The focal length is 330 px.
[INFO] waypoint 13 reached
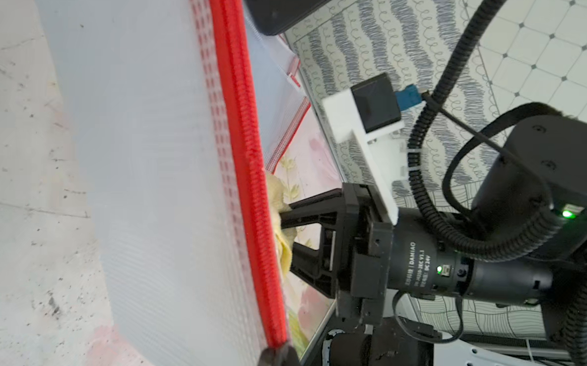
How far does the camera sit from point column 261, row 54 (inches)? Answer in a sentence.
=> The camera sees point column 261, row 54 at a depth of 19.9 in.
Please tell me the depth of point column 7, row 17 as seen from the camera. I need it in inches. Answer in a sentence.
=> Point column 7, row 17 lies at roughly 10.1 in from the camera.
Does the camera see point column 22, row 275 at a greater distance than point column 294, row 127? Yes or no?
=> No
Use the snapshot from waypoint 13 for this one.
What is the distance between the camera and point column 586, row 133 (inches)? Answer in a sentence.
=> The depth of point column 586, row 133 is 7.5 in.
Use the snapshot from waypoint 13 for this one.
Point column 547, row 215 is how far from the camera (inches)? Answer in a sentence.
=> From the look of it, point column 547, row 215 is 6.9 in from the camera.
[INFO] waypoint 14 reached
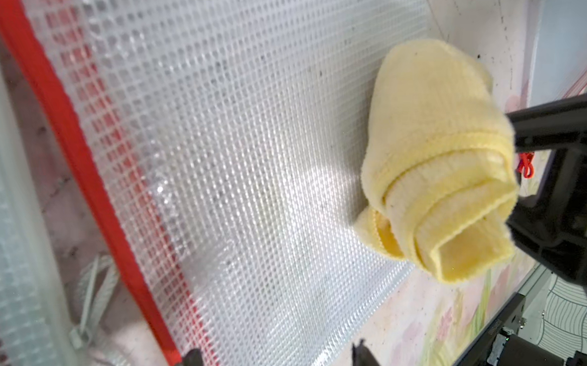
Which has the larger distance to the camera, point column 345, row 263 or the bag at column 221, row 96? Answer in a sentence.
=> In this photo, of point column 345, row 263 and the bag at column 221, row 96, the more distant one is point column 345, row 263.
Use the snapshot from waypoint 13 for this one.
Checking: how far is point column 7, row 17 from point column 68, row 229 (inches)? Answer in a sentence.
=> The actual distance between point column 7, row 17 and point column 68, row 229 is close to 6.6 in.
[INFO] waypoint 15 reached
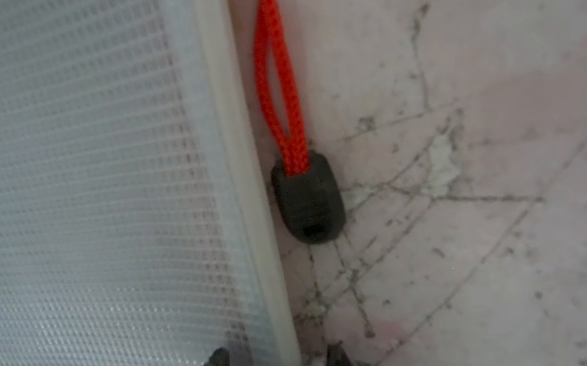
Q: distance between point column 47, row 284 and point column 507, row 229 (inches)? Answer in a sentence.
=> The actual distance between point column 47, row 284 and point column 507, row 229 is close to 5.2 in.
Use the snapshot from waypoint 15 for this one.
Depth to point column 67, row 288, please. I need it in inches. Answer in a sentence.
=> The distance from the camera to point column 67, row 288 comes out to 4.0 in.
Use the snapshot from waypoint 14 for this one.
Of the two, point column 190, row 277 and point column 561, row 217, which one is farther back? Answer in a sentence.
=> Of point column 190, row 277 and point column 561, row 217, the one sitting further away is point column 561, row 217.
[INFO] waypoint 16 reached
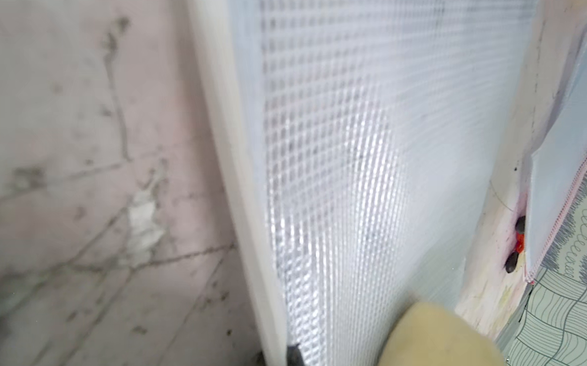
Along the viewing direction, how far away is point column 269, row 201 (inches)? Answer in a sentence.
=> Measured from the camera, point column 269, row 201 is 2.8 in away.
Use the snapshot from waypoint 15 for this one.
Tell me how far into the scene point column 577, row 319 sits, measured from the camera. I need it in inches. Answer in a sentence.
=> The distance from the camera to point column 577, row 319 is 3.2 in.
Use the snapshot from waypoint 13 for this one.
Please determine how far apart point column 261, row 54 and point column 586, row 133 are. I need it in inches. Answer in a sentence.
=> The actual distance between point column 261, row 54 and point column 586, row 133 is close to 16.1 in.
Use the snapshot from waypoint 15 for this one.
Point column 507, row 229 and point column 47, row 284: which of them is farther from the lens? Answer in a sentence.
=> Given point column 507, row 229 and point column 47, row 284, the farther one from the lens is point column 47, row 284.
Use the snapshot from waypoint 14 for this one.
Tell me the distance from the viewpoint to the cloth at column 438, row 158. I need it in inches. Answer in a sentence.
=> The estimated depth of the cloth at column 438, row 158 from the camera is 4.3 in.
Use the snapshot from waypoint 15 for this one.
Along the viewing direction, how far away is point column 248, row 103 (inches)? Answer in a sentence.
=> From the lens, point column 248, row 103 is about 3.0 in away.
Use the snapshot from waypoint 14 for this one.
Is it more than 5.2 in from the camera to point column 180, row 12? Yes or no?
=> No
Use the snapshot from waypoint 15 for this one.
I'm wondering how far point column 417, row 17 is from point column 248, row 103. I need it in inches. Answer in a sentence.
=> In the real scene, point column 248, row 103 and point column 417, row 17 are separated by 1.5 in, point to point.
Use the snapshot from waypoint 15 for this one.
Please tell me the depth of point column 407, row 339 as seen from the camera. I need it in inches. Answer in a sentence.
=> Along the camera's viewing axis, point column 407, row 339 is 3.5 in out.
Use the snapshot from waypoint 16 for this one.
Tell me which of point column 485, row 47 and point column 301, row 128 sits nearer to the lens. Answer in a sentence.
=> Of point column 485, row 47 and point column 301, row 128, the one in front from the camera's view is point column 301, row 128.
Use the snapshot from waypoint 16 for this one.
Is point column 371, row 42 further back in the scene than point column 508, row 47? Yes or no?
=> No
